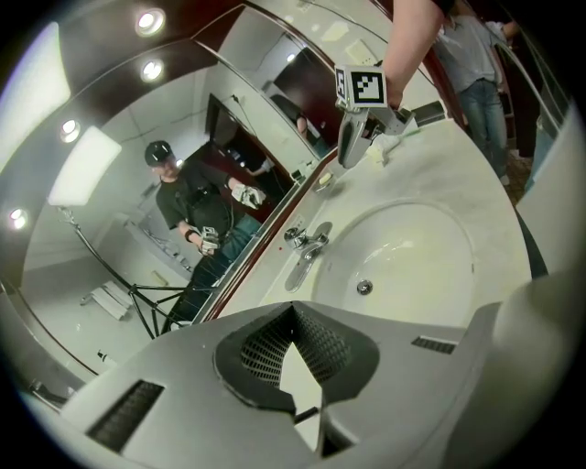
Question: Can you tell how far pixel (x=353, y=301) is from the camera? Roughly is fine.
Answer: Looking through the camera, pixel (x=353, y=301) is about 15 in away.

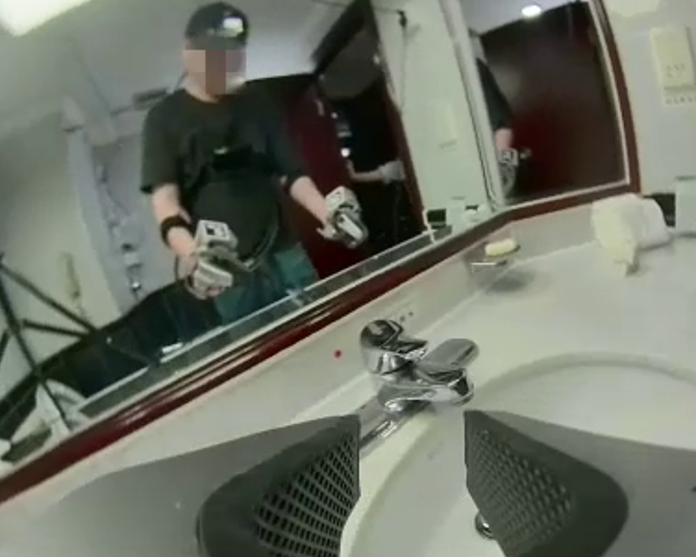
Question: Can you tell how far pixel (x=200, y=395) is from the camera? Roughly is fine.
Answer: Looking through the camera, pixel (x=200, y=395) is about 12 in away.

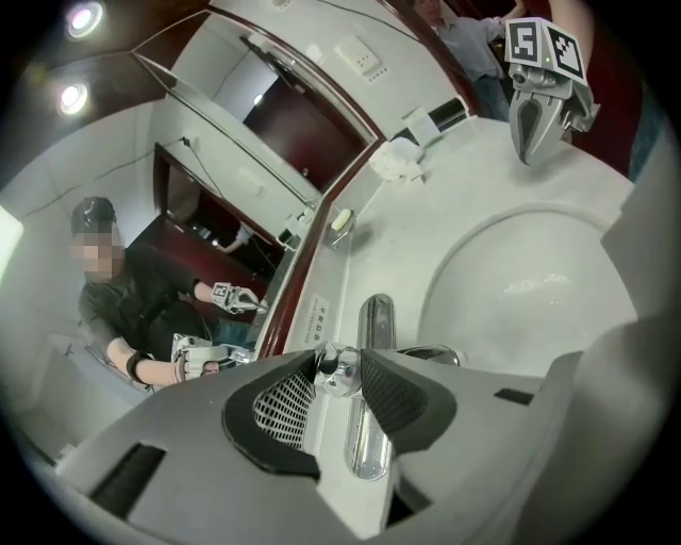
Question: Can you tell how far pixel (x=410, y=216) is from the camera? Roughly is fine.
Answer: Looking through the camera, pixel (x=410, y=216) is about 14 in away.

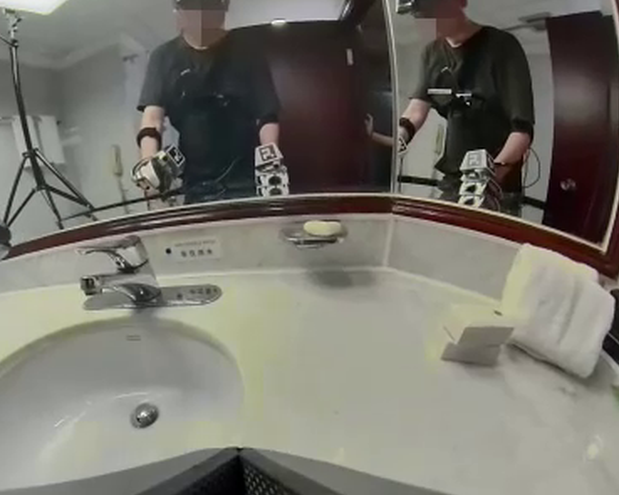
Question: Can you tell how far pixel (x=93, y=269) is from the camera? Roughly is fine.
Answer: Looking through the camera, pixel (x=93, y=269) is about 17 in away.

